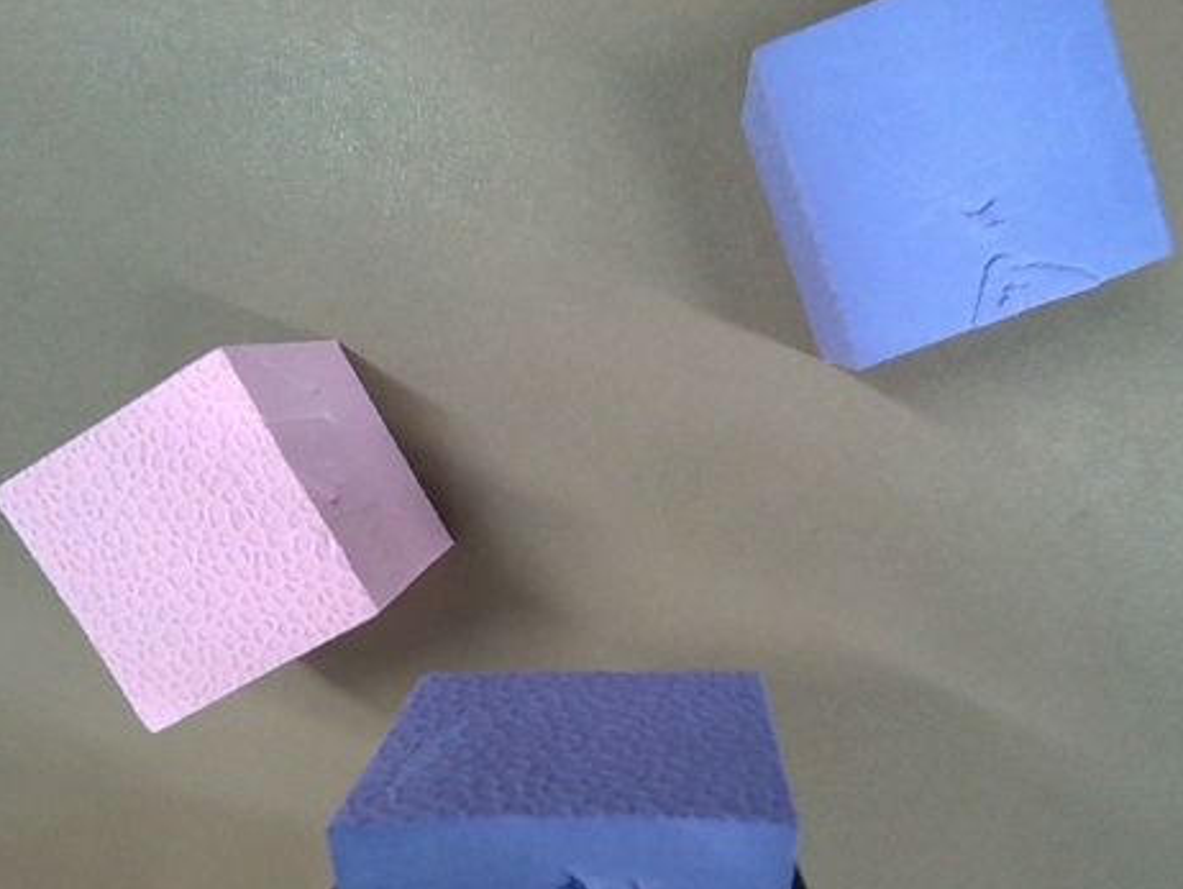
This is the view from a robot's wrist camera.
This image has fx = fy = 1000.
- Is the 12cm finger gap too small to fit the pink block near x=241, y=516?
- no
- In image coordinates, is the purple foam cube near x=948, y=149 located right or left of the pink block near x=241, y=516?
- right
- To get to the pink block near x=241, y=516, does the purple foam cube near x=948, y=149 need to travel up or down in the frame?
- down
